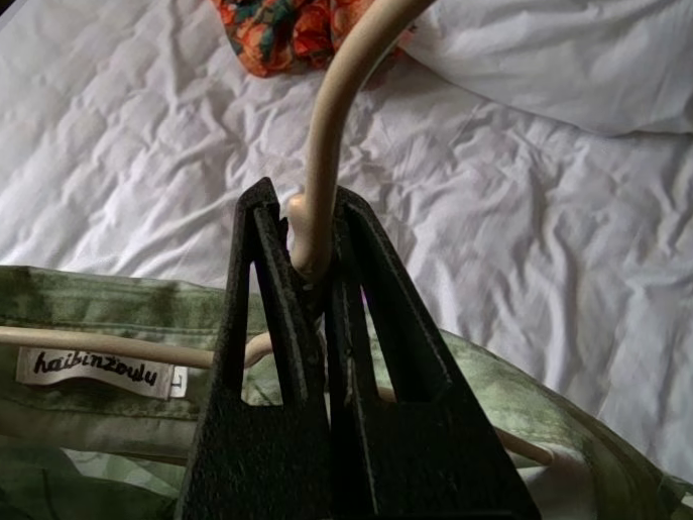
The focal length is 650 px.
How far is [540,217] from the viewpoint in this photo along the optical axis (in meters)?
0.832

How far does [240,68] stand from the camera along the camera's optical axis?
2.947ft

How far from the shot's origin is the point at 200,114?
858 millimetres

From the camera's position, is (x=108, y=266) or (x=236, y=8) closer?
(x=108, y=266)

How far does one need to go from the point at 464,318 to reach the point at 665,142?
373mm

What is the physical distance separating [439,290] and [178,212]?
330mm

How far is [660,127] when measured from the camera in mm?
856

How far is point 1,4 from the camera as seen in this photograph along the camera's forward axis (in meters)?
1.548

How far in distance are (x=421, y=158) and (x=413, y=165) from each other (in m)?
0.016

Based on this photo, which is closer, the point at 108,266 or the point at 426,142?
the point at 108,266

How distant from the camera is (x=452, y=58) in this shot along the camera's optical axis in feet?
2.837

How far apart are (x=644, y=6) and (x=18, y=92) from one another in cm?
79.7

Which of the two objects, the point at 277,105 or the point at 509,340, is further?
the point at 277,105

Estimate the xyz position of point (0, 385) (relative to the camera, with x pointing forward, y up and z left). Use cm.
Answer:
(16.9, -3.5, 9.6)

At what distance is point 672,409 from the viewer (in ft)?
2.457

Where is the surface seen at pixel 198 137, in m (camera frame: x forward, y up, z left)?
(0.842, 0.162, 0.199)

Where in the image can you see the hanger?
(353, 64)

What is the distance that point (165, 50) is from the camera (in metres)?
0.892
